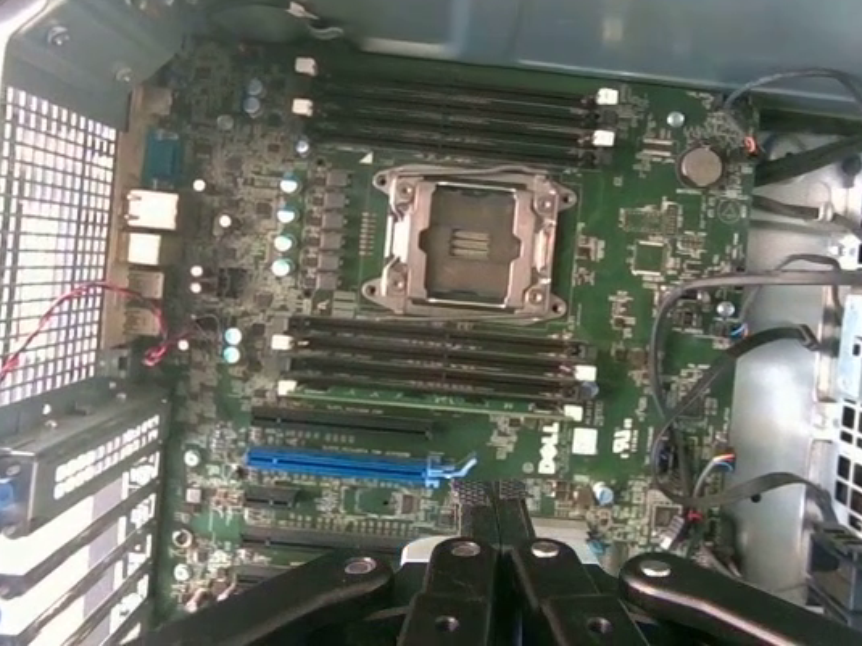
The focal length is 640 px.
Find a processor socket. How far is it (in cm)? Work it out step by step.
Pixel: (469, 234)
Edge pixels: (386, 238), (552, 247)
Apparent span = sqrt((552 - 386)^2 + (247 - 238)^2) = 166 px
True span ≈ 8.4 cm
Distance = focal length * true span / apparent span = 640 * 8.4 / 166 = 32.4 cm
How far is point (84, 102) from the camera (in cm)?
25.7
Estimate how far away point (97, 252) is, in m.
0.28
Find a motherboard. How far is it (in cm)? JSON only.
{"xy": [431, 255], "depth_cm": 32.2}
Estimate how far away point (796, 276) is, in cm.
27.7
